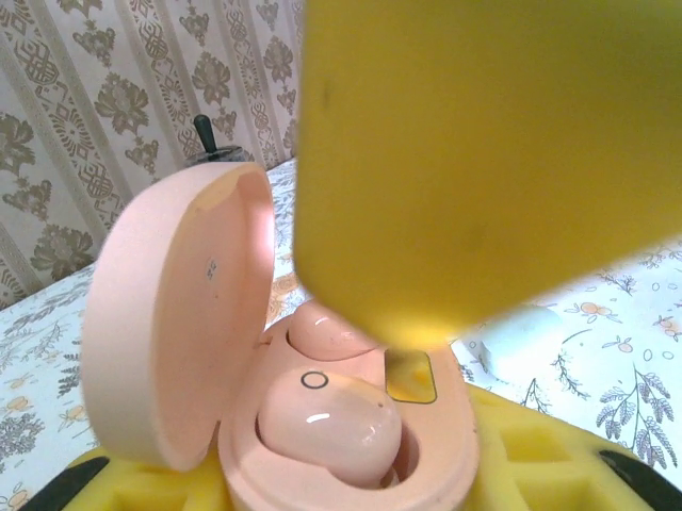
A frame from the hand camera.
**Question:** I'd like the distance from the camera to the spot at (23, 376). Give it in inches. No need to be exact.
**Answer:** 14in.

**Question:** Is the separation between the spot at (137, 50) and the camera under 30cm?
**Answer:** No.

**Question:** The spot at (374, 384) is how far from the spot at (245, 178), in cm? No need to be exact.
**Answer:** 4cm.

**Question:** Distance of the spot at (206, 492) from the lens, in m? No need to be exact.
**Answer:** 0.05m.

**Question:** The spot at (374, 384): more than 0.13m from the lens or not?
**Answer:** No.

